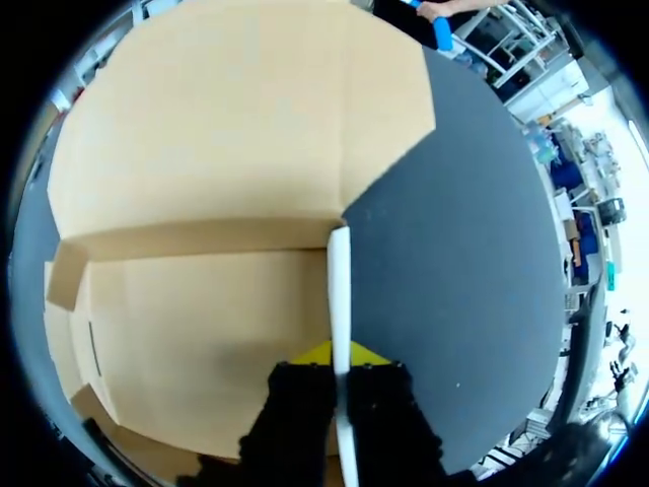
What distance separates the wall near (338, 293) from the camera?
Approx. 7.6 cm

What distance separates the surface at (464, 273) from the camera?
Approx. 14.3 cm

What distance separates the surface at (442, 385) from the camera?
Approx. 12.5 cm

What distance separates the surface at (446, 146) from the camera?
Approx. 16.3 cm

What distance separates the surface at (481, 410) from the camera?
Approx. 13.2 cm

